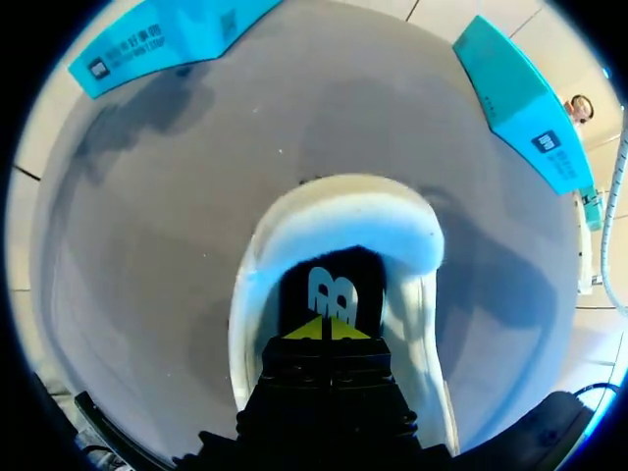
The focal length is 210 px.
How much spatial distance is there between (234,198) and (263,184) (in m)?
0.026

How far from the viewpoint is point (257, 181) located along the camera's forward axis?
152mm

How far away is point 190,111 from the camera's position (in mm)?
147

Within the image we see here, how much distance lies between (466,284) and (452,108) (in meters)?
0.233

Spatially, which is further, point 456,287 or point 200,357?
point 456,287

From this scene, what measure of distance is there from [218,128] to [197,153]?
31 mm

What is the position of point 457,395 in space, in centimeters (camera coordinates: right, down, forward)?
(15.8, 18.9, 16.1)

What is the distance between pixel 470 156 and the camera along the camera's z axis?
0.642ft

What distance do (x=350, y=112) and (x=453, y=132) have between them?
0.136 metres

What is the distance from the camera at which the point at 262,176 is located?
6.03 inches

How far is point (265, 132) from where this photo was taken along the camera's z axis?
0.157 metres

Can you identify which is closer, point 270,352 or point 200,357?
point 270,352

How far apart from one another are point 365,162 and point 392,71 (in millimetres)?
168

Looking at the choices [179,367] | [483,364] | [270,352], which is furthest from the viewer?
[483,364]

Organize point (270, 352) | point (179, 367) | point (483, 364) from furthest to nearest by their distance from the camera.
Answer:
point (483, 364), point (179, 367), point (270, 352)

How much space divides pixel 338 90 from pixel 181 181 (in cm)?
17.7

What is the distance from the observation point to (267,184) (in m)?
0.153

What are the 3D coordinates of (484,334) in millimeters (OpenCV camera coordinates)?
(184, 109, 174)

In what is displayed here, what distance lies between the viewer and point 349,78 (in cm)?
18.0

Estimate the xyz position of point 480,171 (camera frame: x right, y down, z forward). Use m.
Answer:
(0.190, -0.088, 0.196)

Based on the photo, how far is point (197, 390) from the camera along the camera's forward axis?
0.122 meters

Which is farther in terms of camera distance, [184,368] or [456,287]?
[456,287]

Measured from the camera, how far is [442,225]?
0.175m
